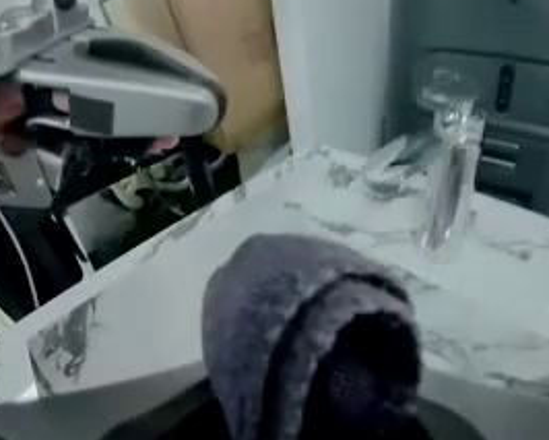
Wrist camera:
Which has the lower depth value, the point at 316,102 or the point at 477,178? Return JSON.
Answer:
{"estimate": "point at 477,178"}
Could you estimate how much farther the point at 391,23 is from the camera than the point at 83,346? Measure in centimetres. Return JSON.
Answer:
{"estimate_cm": 27.2}
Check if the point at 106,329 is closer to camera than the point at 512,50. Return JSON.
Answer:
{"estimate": true}
